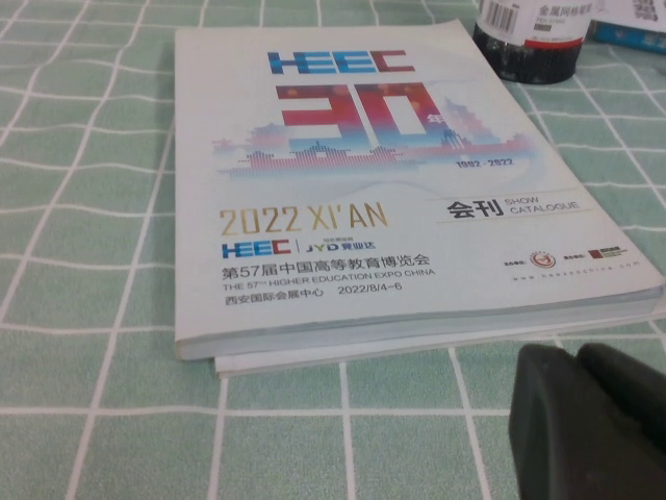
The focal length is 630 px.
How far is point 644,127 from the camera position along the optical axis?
439 mm

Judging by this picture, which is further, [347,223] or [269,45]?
[269,45]

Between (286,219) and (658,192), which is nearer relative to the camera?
(286,219)

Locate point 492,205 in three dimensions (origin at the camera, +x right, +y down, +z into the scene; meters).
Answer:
(0.088, -0.028, 0.334)

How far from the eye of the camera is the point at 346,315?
10.68 inches

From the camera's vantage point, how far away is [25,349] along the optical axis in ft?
0.888

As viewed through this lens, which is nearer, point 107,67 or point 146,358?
point 146,358

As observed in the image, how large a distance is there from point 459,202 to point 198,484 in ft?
0.632

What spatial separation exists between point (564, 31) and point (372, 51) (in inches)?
5.45

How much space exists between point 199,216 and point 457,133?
0.552 ft

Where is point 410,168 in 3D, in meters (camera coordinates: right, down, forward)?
(0.048, -0.051, 0.357)

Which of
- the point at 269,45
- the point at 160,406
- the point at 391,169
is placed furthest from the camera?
the point at 269,45

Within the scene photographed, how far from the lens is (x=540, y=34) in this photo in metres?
0.458

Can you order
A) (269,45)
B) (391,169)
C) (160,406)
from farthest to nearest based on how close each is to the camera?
(269,45) → (391,169) → (160,406)

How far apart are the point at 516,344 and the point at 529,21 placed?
27.3 centimetres

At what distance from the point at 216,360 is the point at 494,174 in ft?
0.620

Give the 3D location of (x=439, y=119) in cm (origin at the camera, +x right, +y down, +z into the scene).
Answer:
(7.1, -8.7, 39.7)

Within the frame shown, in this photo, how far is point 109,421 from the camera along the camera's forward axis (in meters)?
0.247

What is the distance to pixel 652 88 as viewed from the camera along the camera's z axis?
1.595 ft

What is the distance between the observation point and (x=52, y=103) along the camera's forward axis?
42.4 cm

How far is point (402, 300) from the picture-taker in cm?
27.9

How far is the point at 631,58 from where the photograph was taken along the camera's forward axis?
525 mm

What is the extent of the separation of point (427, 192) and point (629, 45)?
31.5 centimetres
